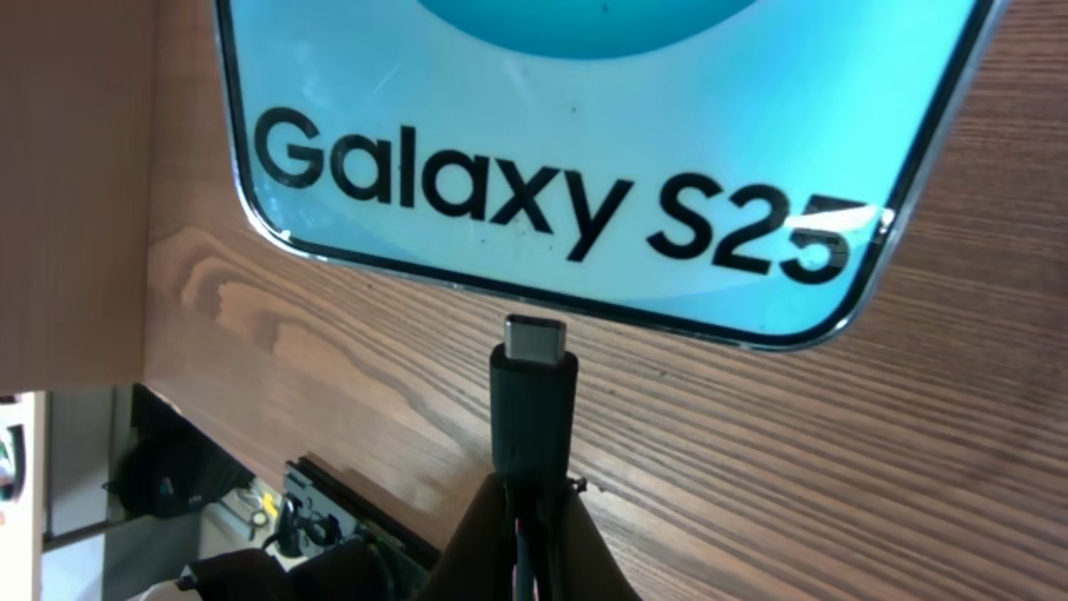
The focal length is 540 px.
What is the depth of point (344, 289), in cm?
46.9
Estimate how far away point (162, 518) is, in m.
1.941
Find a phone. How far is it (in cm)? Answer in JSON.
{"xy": [636, 161], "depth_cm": 5.0}
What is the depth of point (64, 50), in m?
0.613
